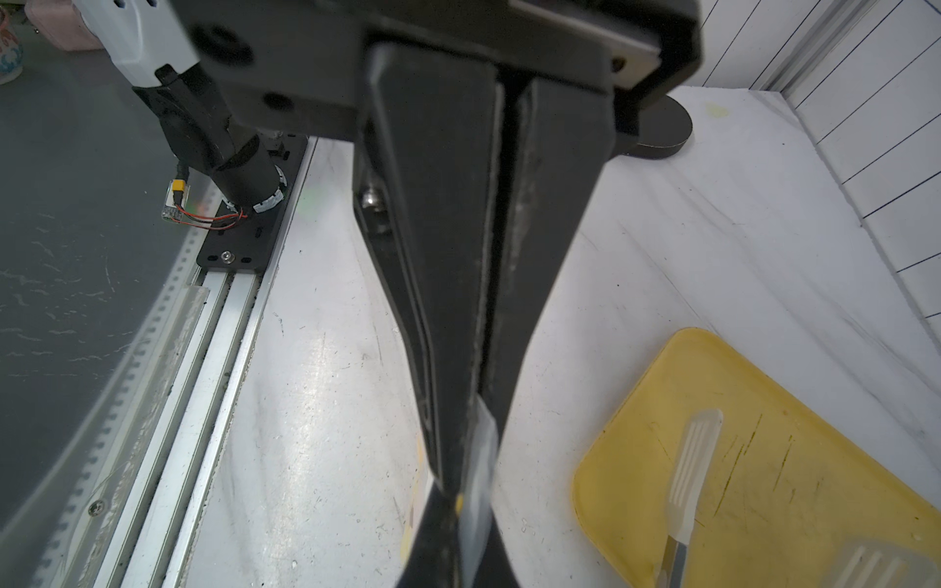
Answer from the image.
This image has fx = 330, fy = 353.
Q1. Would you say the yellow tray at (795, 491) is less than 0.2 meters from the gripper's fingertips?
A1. No.

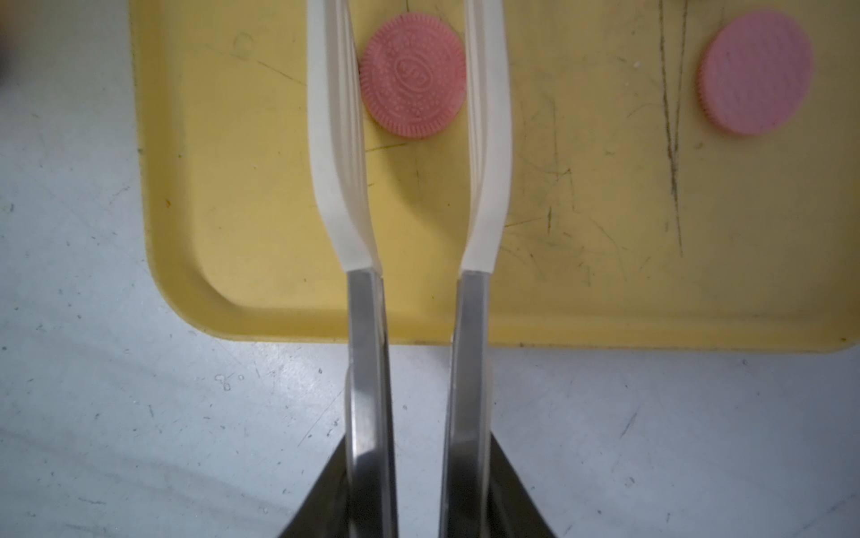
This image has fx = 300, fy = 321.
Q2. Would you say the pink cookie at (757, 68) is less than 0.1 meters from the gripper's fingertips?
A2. No.

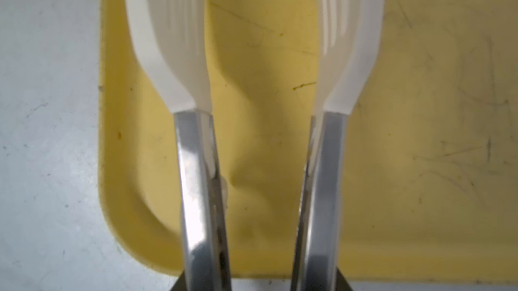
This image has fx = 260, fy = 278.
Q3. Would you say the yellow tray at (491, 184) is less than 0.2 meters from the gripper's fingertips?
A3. Yes.

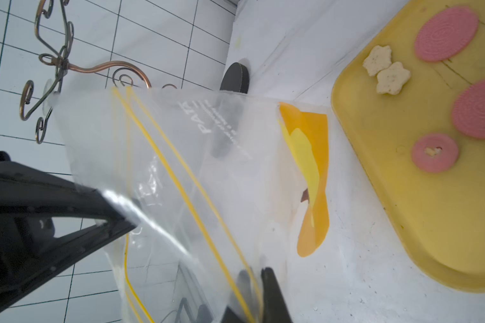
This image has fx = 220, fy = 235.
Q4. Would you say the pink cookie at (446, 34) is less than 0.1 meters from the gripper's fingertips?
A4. No.

